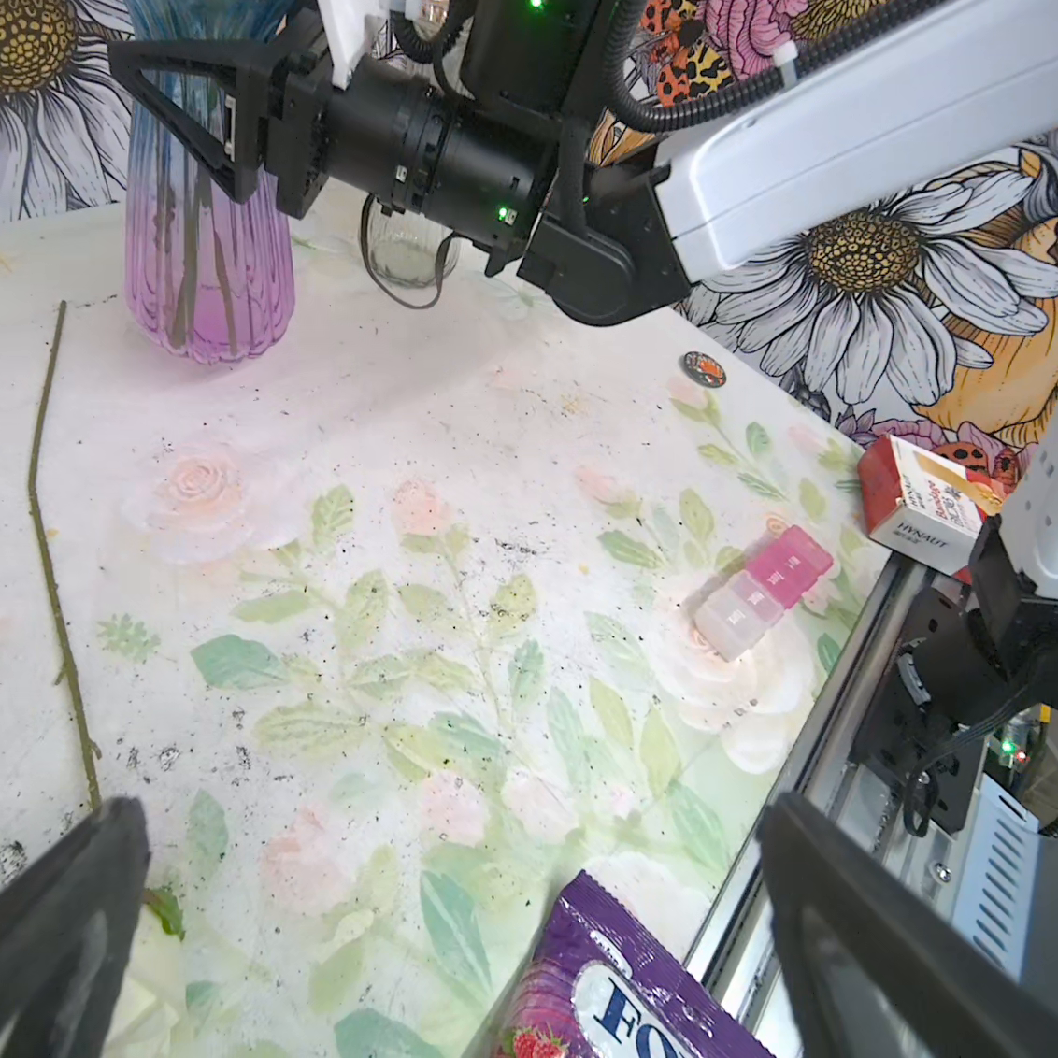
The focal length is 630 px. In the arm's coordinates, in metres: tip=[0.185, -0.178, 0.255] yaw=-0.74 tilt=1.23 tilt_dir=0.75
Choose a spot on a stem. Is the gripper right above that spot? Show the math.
Stem: at (70, 670)
Where the gripper would land: (315, 1021)
Gap right in the image ≈ -0.147 m
Gap up in the image ≈ 0.133 m
Image right, in the arm's axes = (cos(yaw), sin(yaw)) = (cos(-0.74), sin(-0.74)) = (0.738, -0.674)
Image up, in the arm's axes = (-sin(yaw), cos(yaw)) = (0.674, 0.738)
Move = gap right · image right + gap up · image up = -0.147 · (0.738, -0.674) + 0.133 · (0.674, 0.738) = (-0.019, 0.197) m
Target = tip + move = (0.185, -0.178) + (-0.019, 0.197) = (0.166, 0.019) m
Length of the move = √((-0.019)² + 0.197²) = 0.198 m
Lined up (within 0.02 m)? 0.198 ≥ 0.02, so no
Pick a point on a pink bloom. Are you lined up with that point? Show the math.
Pink bloom: at (456, 814)
Where the gripper would land: (315, 1021)
Gap right in the image ≈ 0.062 m
Gap up in the image ≈ 0.081 m
Image right, in the arm's axes = (cos(yaw), sin(yaw)) = (cos(-0.74), sin(-0.74)) = (0.738, -0.674)
Image up, in the arm's axes = (-sin(yaw), cos(yaw)) = (0.674, 0.738)
Move = gap right · image right + gap up · image up = 0.062 · (0.738, -0.674) + 0.081 · (0.674, 0.738) = (0.100, 0.018) m
Target = tip + move = (0.185, -0.178) + (0.100, 0.018) = (0.285, -0.160) m
Length of the move = √(0.100² + 0.018²) = 0.102 m
Lined up (within 0.02 m)? 0.102 ≥ 0.02, so no
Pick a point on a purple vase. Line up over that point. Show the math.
Purple vase: at (207, 250)
Where the gripper would land: (315, 1021)
Gap right in the image ≈ -0.124 m
Gap up in the image ≈ 0.340 m
Image right, in the arm's axes = (cos(yaw), sin(yaw)) = (cos(-0.74), sin(-0.74)) = (0.738, -0.674)
Image up, in the arm's axes = (-sin(yaw), cos(yaw)) = (0.674, 0.738)
Move = gap right · image right + gap up · image up = -0.124 · (0.738, -0.674) + 0.340 · (0.674, 0.738) = (0.138, 0.334) m
Target = tip + move = (0.185, -0.178) + (0.138, 0.334) = (0.323, 0.156) m
Length of the move = √(0.138² + 0.334²) = 0.361 m
Lined up before the move (within 0.02 m)? 0.361 ≥ 0.02, so no
